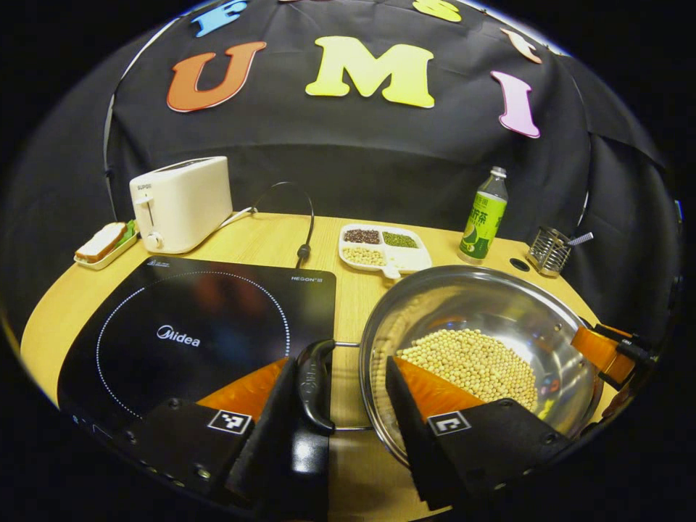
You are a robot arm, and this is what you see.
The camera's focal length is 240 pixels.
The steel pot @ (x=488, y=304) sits 21.2 cm from the camera.
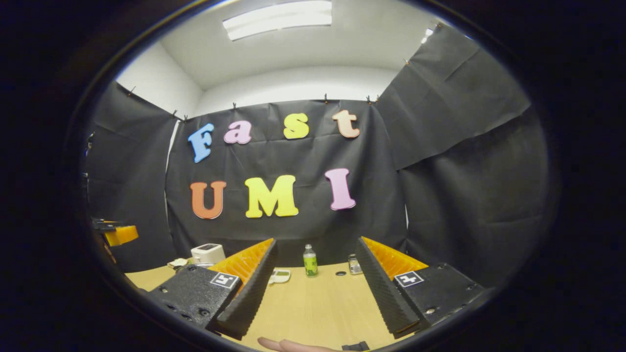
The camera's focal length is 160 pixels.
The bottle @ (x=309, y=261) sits 63.2 cm from the camera.
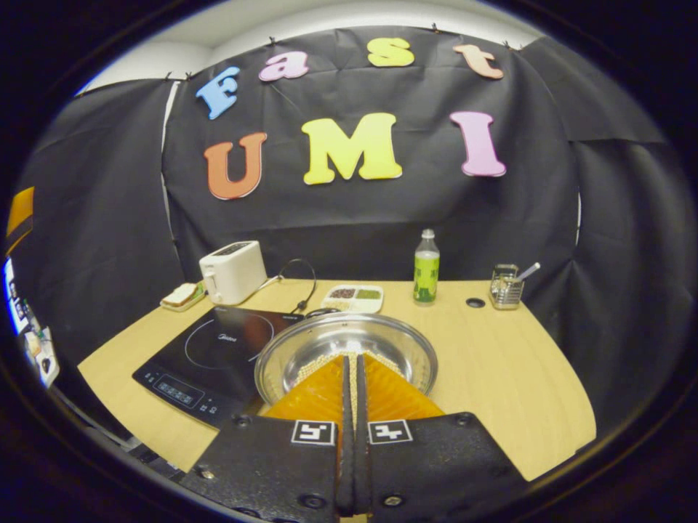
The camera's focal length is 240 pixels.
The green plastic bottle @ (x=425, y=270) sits 53.9 cm from the camera.
